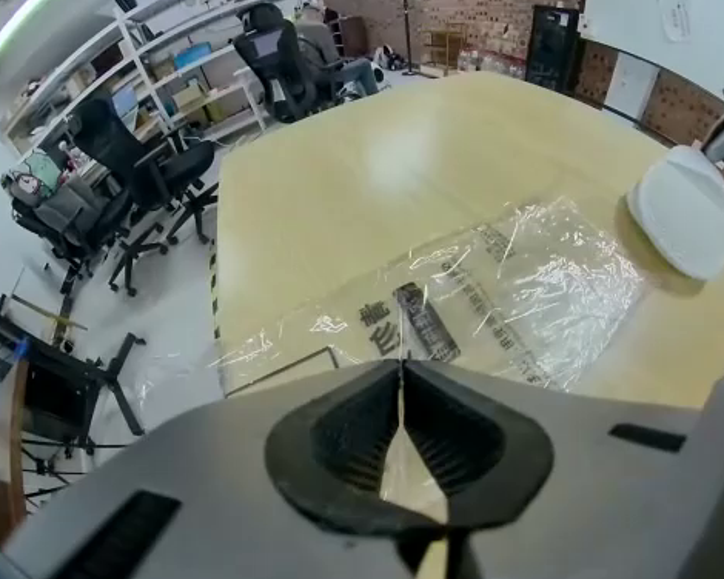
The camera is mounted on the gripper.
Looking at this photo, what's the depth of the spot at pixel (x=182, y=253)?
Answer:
56.3 in.
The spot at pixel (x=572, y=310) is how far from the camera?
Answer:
4.2 in.
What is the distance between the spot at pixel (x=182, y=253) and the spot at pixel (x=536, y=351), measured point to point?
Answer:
74.8 in.
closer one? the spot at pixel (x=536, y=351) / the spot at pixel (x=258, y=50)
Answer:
The spot at pixel (x=536, y=351).
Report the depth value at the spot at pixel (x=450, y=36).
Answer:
67.6 in.
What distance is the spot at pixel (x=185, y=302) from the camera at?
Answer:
47.4 in.
